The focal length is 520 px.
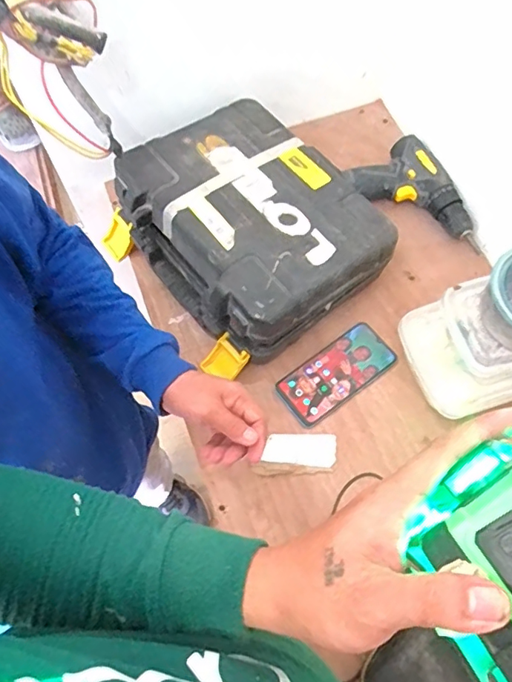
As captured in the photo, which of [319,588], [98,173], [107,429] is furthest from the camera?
[98,173]

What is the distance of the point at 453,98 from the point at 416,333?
19.35 inches

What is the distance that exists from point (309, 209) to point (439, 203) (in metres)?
0.23

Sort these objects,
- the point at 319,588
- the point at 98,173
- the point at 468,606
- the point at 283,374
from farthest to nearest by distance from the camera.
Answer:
1. the point at 98,173
2. the point at 283,374
3. the point at 319,588
4. the point at 468,606

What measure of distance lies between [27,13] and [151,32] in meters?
0.27

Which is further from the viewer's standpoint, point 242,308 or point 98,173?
point 98,173

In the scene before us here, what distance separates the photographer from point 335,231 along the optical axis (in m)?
0.66

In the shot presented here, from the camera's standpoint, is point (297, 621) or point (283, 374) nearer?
point (297, 621)

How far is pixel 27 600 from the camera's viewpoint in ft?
1.03

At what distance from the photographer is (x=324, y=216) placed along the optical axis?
66.5 centimetres

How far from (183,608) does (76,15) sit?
1.757ft

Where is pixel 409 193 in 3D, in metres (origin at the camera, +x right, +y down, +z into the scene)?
(0.233, -0.224, 0.787)

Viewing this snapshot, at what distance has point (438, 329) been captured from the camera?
65.2 cm

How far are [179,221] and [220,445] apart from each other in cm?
28.7

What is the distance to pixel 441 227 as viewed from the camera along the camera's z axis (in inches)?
30.88

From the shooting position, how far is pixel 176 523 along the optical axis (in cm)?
32.2

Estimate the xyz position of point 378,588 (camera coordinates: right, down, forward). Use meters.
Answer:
(0.058, 0.117, 0.244)

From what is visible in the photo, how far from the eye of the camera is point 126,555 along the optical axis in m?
0.31

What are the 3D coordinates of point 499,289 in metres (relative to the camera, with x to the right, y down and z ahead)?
(0.256, -0.054, 0.543)

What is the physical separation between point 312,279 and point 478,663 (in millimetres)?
444

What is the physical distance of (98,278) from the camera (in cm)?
55.1

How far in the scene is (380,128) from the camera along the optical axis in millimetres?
877

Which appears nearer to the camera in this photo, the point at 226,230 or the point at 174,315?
the point at 226,230
